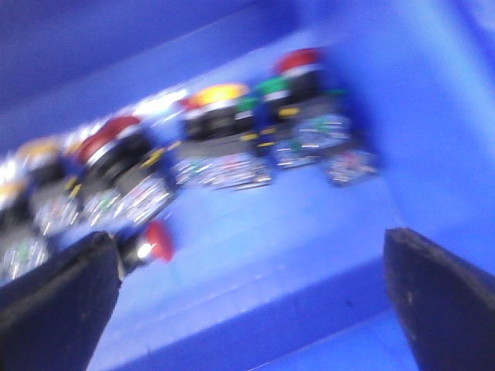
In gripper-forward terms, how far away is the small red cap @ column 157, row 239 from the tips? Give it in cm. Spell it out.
sixteen centimetres
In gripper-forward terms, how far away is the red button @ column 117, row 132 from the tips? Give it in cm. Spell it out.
twenty centimetres
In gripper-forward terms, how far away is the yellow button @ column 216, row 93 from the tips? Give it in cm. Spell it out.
twenty centimetres
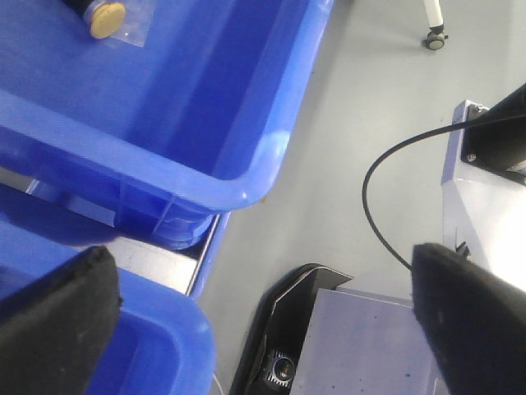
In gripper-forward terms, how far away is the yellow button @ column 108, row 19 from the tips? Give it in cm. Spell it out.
twenty-eight centimetres
